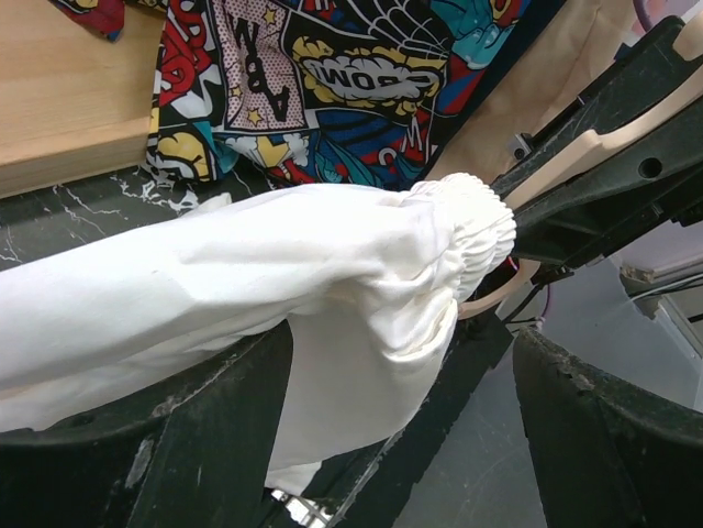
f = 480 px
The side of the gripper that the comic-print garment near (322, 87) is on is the left.
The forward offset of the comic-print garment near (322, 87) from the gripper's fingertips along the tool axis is 15.5 inches.
